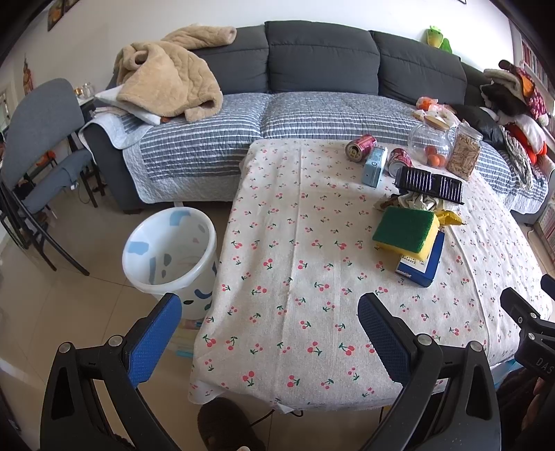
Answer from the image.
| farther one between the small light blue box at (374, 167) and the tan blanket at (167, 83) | the tan blanket |
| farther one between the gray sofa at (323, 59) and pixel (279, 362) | the gray sofa at (323, 59) |
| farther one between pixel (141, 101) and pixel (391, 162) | pixel (141, 101) |
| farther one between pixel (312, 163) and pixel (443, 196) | pixel (312, 163) |
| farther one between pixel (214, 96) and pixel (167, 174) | pixel (167, 174) |
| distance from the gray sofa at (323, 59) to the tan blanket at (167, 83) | 716 millimetres |
